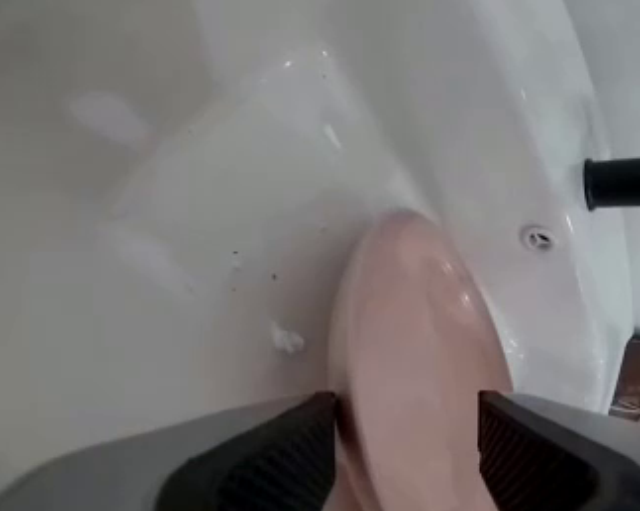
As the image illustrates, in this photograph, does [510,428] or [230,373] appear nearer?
[510,428]

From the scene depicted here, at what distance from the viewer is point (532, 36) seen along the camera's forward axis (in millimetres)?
130

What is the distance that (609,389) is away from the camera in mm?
277

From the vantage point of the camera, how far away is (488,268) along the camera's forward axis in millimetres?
256

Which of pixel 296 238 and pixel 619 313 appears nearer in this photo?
pixel 296 238

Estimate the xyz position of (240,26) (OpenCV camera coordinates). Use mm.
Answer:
(-51, -125, 147)

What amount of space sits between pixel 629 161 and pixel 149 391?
357 millimetres

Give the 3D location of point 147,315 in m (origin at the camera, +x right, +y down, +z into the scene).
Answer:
(-0.092, 0.031, 0.157)

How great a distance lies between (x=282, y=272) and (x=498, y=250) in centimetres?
18.3

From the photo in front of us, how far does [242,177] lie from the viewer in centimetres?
17.7

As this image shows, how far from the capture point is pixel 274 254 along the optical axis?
0.190 metres

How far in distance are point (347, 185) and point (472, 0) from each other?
0.140 m

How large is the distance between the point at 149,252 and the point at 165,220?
1.8cm

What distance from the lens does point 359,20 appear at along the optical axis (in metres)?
0.156

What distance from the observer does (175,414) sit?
16.4cm

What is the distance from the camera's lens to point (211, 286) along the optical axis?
173mm

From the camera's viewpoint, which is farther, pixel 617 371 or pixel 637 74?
pixel 617 371
